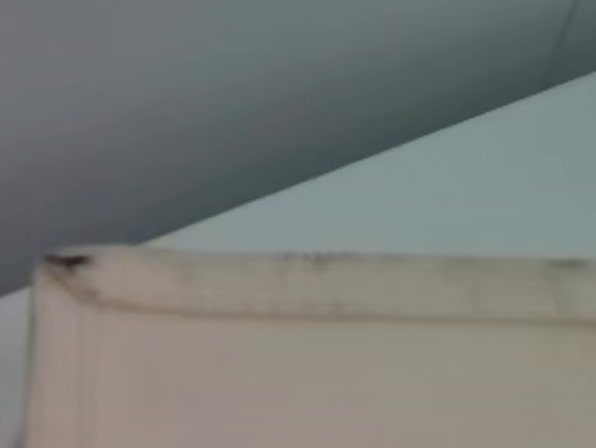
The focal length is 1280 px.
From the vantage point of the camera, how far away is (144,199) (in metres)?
0.388

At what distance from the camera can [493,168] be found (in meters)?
0.347

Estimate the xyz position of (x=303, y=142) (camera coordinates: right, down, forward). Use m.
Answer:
(0.002, -0.026, 0.412)

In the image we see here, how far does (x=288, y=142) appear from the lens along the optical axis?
1.338 ft

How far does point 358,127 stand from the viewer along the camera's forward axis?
422 mm

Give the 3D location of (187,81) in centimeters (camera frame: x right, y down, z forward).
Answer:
(-3.1, -4.0, 35.7)

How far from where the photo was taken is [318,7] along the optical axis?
0.361 meters

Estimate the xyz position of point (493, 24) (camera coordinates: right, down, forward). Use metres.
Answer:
(0.064, -0.066, 0.417)

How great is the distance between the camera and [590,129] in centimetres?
36.6

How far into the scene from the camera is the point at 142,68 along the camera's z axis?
342mm

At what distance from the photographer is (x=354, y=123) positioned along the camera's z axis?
41.9cm

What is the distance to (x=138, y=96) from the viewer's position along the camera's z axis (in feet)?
1.148

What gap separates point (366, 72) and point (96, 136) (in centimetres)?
9.3
